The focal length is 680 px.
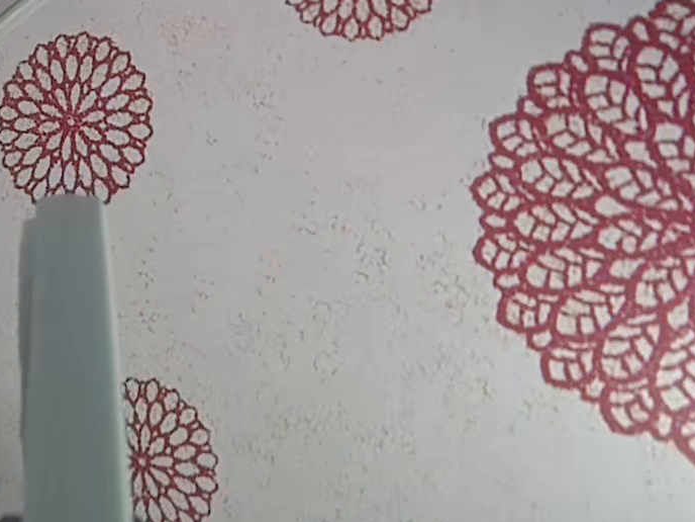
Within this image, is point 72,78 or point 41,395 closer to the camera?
point 41,395

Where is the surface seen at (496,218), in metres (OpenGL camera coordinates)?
(0.129, 0.043, -0.764)

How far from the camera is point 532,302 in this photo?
0.77 m

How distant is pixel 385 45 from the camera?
2.499ft

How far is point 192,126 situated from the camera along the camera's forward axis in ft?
2.51

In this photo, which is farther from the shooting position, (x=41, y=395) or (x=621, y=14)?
(x=621, y=14)

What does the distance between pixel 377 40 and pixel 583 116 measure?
19.4cm

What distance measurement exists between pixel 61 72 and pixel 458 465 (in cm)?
57.7

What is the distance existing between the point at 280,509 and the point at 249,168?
1.101ft

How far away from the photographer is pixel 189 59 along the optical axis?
2.509 feet

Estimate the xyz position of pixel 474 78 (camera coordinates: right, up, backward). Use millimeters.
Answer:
(115, 173, -762)

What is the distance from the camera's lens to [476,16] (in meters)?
0.76

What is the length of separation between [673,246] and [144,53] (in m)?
0.53

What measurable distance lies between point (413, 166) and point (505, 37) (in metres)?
0.14

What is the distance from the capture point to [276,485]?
2.527 feet

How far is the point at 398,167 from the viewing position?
765 mm

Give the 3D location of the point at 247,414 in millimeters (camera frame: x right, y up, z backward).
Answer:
(-109, -154, -769)

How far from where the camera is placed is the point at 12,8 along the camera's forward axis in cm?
74.9

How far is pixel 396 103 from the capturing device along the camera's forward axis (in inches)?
30.02

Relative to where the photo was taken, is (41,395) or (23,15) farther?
(23,15)

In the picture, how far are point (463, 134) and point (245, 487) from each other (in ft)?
1.33
